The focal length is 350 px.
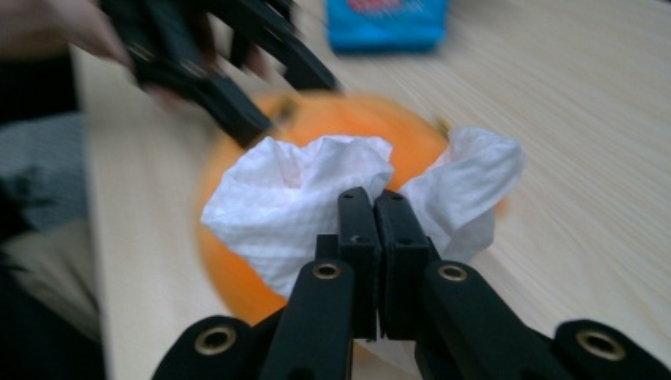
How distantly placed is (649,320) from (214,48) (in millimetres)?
282

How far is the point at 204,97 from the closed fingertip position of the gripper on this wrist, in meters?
0.096

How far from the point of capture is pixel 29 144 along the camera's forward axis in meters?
1.353

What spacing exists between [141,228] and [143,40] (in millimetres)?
125

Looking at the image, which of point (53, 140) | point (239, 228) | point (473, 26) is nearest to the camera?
point (239, 228)

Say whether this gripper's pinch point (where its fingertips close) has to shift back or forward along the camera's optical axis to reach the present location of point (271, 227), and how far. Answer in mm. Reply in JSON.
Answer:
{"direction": "back", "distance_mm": 18}

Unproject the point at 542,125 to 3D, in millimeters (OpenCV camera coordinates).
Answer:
(161, -50, 267)

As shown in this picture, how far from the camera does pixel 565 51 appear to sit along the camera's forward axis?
0.331 m

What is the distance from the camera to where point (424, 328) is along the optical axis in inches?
2.74

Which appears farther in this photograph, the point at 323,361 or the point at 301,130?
the point at 301,130

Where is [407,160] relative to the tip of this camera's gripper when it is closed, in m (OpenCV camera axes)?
(0.019, -0.018, 0.020)

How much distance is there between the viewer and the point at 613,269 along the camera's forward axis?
190mm

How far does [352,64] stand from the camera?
1.114ft

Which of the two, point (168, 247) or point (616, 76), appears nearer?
point (168, 247)

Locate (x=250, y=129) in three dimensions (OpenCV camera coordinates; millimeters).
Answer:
(-37, -27, 152)

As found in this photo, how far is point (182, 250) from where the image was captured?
21.4cm

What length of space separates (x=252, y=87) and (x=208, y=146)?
0.081 m

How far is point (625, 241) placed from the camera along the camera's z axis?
200mm

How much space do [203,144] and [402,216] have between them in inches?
9.10

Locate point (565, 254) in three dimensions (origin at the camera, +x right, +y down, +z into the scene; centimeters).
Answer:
(13.3, 3.7, 19.8)

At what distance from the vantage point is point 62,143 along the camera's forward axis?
4.427 ft

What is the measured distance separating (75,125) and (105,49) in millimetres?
1541

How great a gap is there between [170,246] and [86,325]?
0.507ft

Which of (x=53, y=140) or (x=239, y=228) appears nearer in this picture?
(x=239, y=228)

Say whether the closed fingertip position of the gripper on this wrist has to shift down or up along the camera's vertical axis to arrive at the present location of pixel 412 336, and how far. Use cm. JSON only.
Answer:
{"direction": "down", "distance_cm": 2.6}

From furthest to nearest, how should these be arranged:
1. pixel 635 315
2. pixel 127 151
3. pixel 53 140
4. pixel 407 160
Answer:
1. pixel 53 140
2. pixel 127 151
3. pixel 635 315
4. pixel 407 160

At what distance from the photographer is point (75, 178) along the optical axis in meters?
1.228
